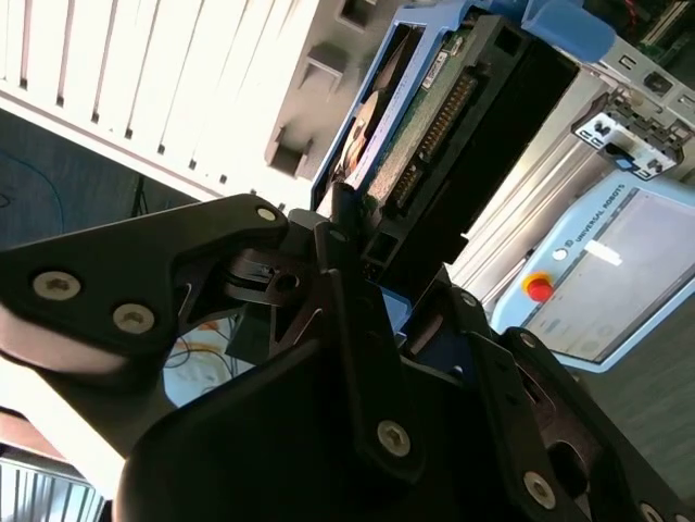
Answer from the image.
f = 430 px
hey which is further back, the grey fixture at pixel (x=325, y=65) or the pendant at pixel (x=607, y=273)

The pendant is further.

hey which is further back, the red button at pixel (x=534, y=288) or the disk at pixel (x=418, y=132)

The red button is further.

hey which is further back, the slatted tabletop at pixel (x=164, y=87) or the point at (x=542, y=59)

The slatted tabletop at pixel (x=164, y=87) is further.

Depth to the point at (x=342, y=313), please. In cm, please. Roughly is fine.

Looks like 9 centimetres.

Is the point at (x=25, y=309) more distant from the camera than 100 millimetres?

No

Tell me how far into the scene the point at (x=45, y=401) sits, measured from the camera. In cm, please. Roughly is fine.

It's roughly 7 centimetres from the lens.

